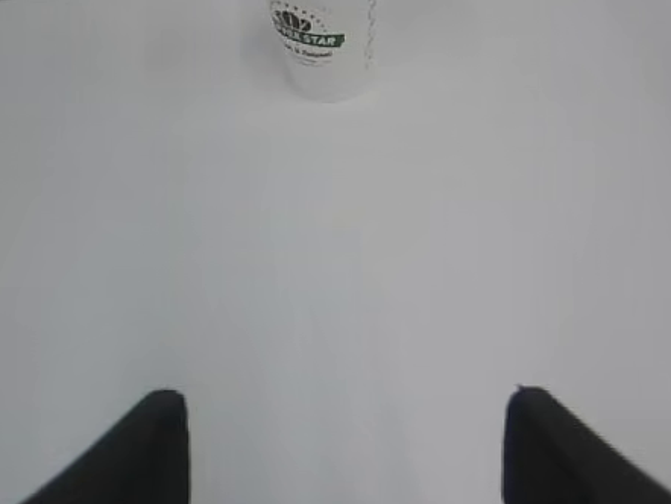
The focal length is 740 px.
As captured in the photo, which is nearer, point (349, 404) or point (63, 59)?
point (349, 404)

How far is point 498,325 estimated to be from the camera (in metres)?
0.391

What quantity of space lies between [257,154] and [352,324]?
0.147 metres

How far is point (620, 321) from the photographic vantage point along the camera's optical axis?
0.384 meters

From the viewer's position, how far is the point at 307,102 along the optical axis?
0.512 m

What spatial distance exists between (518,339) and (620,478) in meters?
0.300

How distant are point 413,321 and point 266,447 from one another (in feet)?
0.331

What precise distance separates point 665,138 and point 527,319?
6.20 inches

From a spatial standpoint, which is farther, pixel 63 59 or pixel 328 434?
pixel 63 59

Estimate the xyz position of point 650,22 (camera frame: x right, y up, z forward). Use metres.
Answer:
(0.218, 0.159, 0.521)

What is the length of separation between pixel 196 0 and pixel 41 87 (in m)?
0.139

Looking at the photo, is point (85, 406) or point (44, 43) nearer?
point (85, 406)

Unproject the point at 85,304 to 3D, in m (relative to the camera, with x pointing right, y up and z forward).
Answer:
(-0.143, -0.030, 0.428)

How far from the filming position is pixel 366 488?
0.347 m

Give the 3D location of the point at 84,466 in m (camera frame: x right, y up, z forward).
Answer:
(-0.032, -0.028, 0.097)

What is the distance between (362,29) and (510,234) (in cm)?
16.0

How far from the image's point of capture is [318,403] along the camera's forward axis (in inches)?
14.76

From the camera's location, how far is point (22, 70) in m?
0.564

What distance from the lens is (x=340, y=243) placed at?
0.434 meters

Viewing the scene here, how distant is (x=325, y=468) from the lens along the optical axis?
1.165ft

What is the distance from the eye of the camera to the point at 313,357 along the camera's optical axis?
0.391 metres
